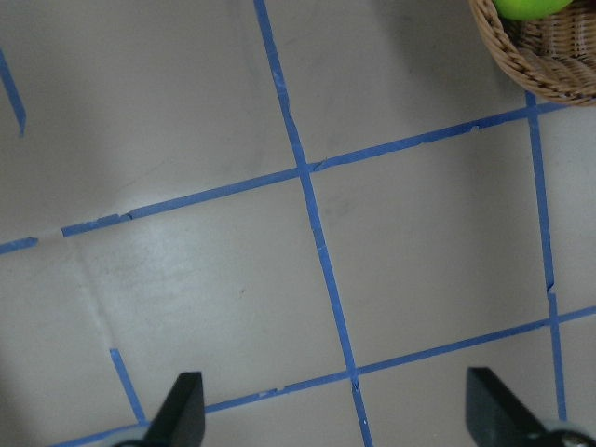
The basket near (547, 55) — how much sideways and how much up or down to line up (inches)?
Answer: Right by 9 in, up by 7 in.
How far away along the pointing direction is the basket near (547, 55) from the gripper fingertips (inches)?
Answer: 11 in.
